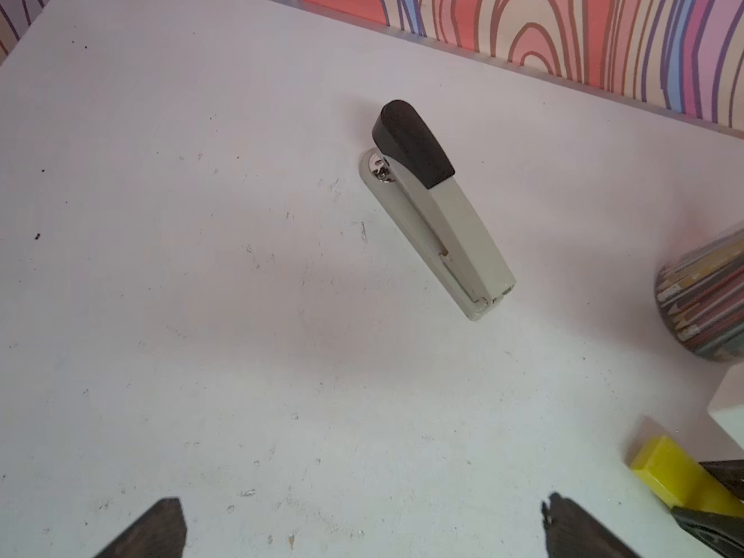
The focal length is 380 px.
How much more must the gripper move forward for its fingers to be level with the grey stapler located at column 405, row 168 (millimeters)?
Approximately 204 millimeters.
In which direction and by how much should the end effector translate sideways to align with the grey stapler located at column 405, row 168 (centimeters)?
Just about 3.0 centimeters to the right.
